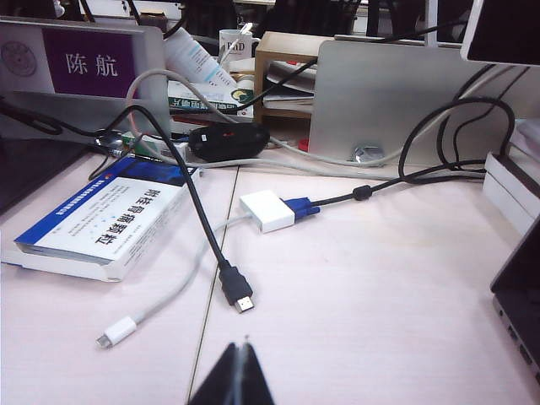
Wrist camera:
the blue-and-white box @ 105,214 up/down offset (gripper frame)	Down: 10 cm.
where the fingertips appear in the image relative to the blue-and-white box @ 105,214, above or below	Below.
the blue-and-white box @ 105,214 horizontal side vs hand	Left.
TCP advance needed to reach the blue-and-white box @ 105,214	24 cm.
